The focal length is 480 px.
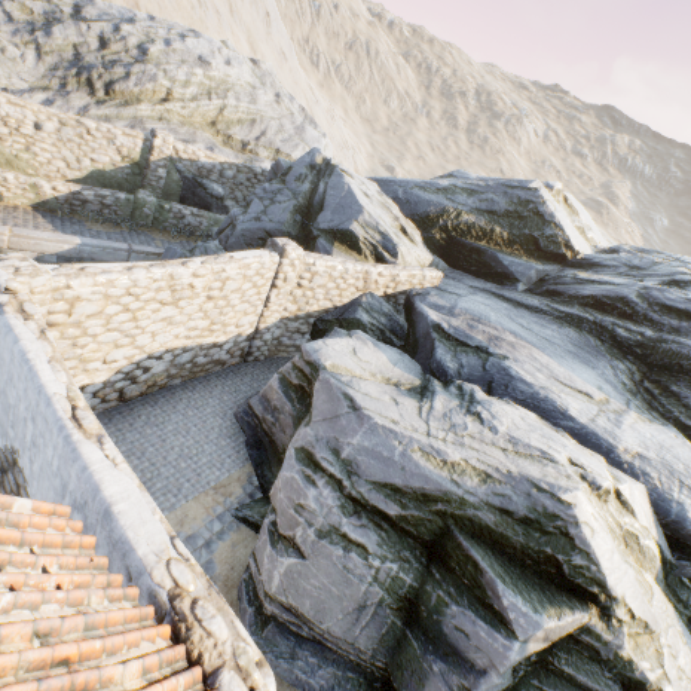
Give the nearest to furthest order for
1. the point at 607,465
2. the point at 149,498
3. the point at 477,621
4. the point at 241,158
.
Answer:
the point at 149,498, the point at 477,621, the point at 607,465, the point at 241,158

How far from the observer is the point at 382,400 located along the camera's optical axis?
26.3 ft

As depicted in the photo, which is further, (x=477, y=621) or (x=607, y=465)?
(x=607, y=465)

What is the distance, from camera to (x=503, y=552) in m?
6.34

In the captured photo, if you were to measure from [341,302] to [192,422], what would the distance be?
532cm

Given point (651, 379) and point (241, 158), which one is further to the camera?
point (241, 158)

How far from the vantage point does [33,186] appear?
14580 millimetres

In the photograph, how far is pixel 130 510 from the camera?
429 cm

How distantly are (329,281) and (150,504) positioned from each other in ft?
28.5

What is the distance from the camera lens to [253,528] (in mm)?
8228

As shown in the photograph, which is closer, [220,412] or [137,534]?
[137,534]

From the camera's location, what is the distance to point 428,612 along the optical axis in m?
6.24

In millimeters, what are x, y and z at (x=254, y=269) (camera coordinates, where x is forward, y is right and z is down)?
(10370, -2003, -1714)

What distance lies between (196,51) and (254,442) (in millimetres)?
22574

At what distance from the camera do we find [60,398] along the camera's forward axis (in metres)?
5.01

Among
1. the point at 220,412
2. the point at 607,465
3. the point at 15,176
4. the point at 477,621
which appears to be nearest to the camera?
the point at 477,621

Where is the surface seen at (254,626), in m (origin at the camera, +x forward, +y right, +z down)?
(6.75, -1.23, 3.76)

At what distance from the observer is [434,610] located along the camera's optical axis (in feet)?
20.3

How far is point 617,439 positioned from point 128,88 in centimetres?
2194

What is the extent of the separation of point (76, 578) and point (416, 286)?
41.3 feet

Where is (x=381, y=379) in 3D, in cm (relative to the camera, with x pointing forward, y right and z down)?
(983, 73, 65)

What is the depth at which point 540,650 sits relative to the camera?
20.8 feet

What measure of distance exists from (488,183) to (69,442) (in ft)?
57.3
